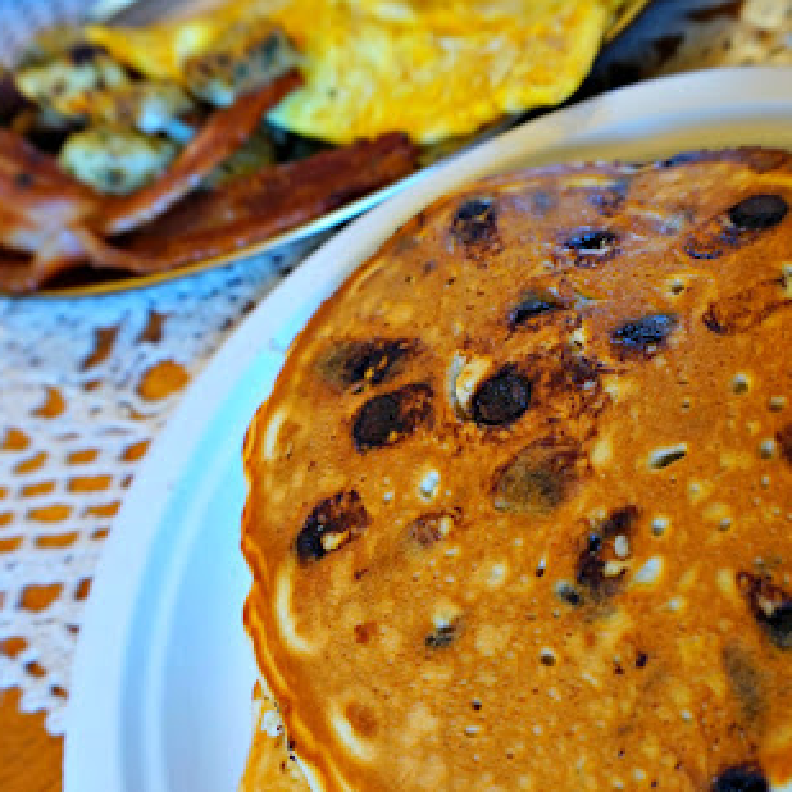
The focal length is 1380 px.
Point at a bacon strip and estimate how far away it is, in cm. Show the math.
Pixel: (270, 201)
Opposite edges: (126, 255), (413, 147)
Size in pixels = √((413 − 126)² + (255 − 147)²) = 307 px
Real size ≈ 9.0 cm
Depth = focal length × real size / size in pixels = 1380 × 9.0 / 307 = 40.5 cm
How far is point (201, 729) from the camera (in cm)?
32.2
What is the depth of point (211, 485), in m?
0.353
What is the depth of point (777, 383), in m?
0.290
